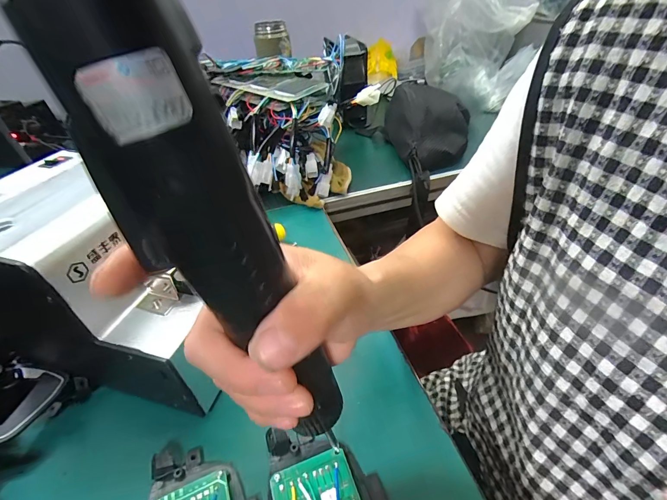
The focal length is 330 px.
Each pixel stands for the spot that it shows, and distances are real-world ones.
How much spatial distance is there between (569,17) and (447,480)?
290 mm

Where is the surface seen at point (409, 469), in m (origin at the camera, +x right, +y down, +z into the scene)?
(0.050, 0.144, 0.217)

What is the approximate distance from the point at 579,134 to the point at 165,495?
1.059 feet

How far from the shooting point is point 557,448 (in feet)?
0.660

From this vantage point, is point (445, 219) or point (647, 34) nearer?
point (647, 34)

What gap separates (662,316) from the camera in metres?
0.151

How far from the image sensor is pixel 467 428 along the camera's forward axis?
0.326 meters

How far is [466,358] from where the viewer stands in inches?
17.47

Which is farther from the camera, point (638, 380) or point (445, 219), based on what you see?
point (445, 219)

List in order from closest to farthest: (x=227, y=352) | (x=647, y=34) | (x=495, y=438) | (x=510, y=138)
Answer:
(x=227, y=352)
(x=647, y=34)
(x=510, y=138)
(x=495, y=438)

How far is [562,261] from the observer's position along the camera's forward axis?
0.193 metres

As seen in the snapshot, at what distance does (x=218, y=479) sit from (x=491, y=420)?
0.692 ft

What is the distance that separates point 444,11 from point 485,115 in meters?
0.285

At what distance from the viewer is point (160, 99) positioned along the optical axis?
0.262ft

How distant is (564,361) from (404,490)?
12.5 cm

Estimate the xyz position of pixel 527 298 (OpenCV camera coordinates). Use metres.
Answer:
(0.132, 0.033, 0.226)

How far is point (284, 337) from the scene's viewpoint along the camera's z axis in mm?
118

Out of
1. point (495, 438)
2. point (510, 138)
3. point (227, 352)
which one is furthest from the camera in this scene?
point (495, 438)

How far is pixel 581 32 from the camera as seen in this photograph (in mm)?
184

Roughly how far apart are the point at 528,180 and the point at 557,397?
0.138m

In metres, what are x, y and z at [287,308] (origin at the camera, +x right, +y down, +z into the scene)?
(-0.017, 0.021, 0.121)

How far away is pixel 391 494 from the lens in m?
0.207

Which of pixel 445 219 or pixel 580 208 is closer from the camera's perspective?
pixel 580 208
